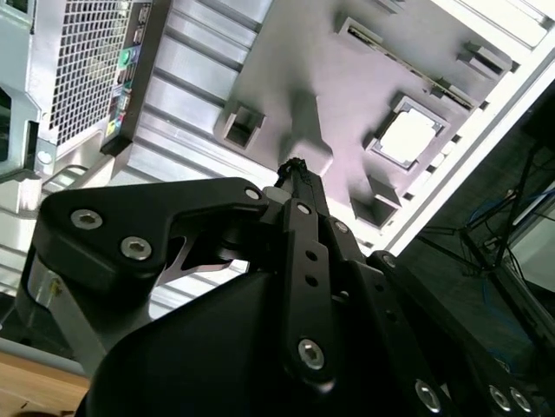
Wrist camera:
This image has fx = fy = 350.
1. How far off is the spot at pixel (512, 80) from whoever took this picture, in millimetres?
I'd estimate 326 mm.
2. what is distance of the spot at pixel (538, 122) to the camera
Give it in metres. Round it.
Roughly 1.15 m.
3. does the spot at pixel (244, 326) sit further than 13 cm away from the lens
no
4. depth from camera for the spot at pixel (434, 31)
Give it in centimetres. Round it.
Around 30 cm.
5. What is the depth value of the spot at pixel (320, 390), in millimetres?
61 mm.
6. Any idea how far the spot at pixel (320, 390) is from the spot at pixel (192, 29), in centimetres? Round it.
It comes to 33 cm.
